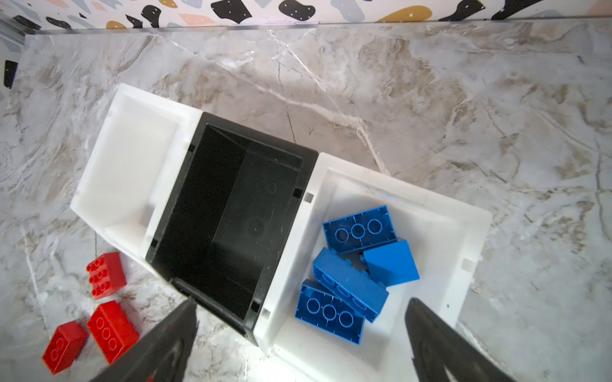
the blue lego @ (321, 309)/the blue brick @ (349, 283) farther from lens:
the blue lego
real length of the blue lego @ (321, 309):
63 mm
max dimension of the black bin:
173 mm
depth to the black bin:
265 mm
